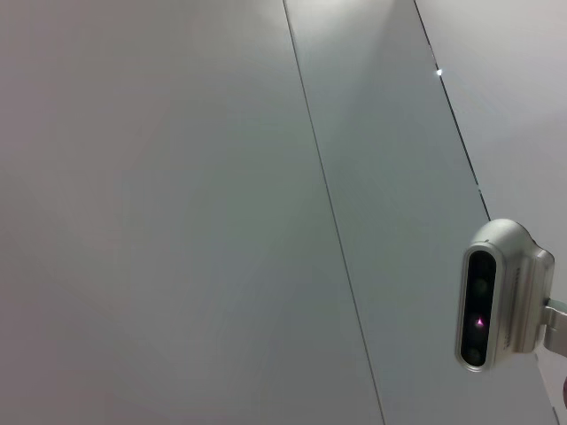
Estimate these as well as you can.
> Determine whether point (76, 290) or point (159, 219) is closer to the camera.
Point (76, 290).
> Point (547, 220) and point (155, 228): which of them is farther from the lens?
Point (547, 220).
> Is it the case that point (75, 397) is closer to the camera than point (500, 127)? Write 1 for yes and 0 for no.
1
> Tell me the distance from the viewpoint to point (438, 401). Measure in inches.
27.4 inches.
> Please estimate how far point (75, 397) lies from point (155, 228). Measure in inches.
6.7 inches.
